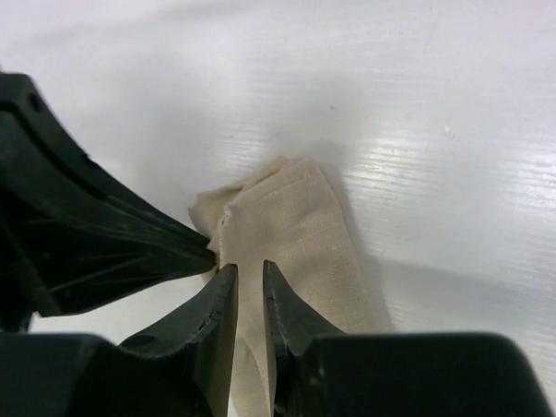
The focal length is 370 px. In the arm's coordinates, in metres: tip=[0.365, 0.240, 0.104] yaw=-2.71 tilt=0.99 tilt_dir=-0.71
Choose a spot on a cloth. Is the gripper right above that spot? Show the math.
Cloth: at (293, 231)
Where the gripper would land: (304, 259)
Error right in the image ~ -0.007 m
Error up in the image ~ 0.014 m
Image right, in the arm's axes = (cos(yaw), sin(yaw)) = (cos(-2.71), sin(-2.71)) = (-0.908, -0.418)
Image up, in the arm's axes = (-sin(yaw), cos(yaw)) = (0.418, -0.908)
Move = error right * image right + error up * image up = -0.007 * (-0.908, -0.418) + 0.014 * (0.418, -0.908) = (0.012, -0.010) m
Goal = tip + move = (0.365, 0.240) + (0.012, -0.010) = (0.377, 0.230) m
Distance to move = sqrt(0.012**2 + (-0.010)**2) = 0.016 m
Lined up (within 0.02 m)? 0.016 < 0.02, so yes
